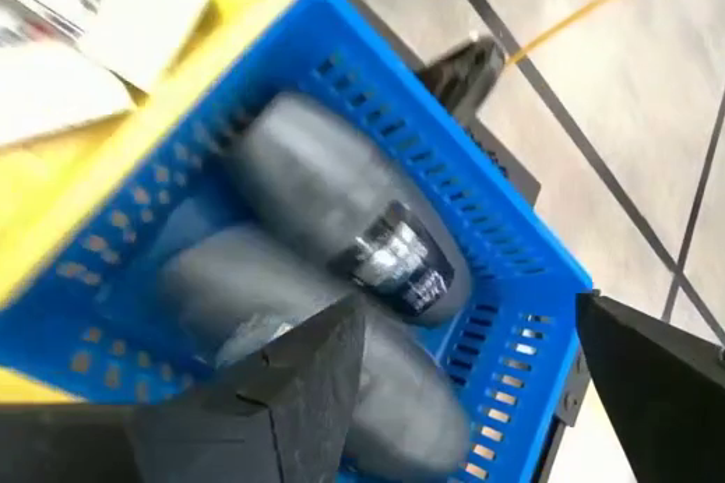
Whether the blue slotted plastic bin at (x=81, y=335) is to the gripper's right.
no

